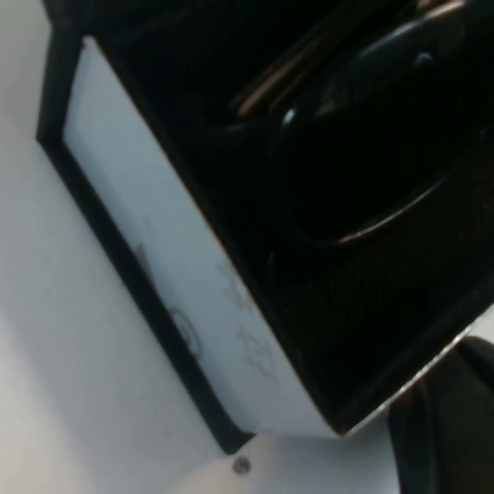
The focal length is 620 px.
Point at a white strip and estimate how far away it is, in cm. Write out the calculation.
Pixel: (170, 268)
Edges: (74, 81), (286, 434)
Size in pixels = √((286 − 74)² + (434 − 81)²) = 412 px
Actual size ≈ 6.1 cm
Distance = focal length × actual size / size in pixels = 620 × 6.1 / 412 = 9.2 cm
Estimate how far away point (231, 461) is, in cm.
10.9
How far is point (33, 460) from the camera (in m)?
0.099
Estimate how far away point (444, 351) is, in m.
0.088
